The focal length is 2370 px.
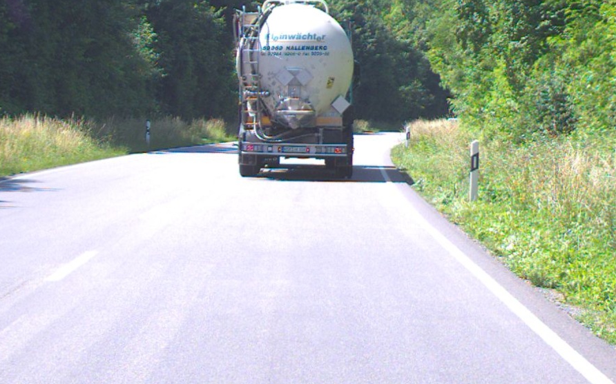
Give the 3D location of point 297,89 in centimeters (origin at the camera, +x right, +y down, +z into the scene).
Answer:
(-22, -215, 4948)

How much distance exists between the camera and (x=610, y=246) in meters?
23.4

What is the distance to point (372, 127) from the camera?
2035 inches

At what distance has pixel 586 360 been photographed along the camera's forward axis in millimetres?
14523

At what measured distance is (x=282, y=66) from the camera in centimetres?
4947

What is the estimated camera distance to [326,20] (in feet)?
162

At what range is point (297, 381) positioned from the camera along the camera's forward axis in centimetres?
1321

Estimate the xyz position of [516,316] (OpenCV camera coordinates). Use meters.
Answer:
(1.54, 0.91, 17.47)

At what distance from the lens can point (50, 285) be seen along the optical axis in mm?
19720

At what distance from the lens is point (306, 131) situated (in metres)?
49.8

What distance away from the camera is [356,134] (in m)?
49.6
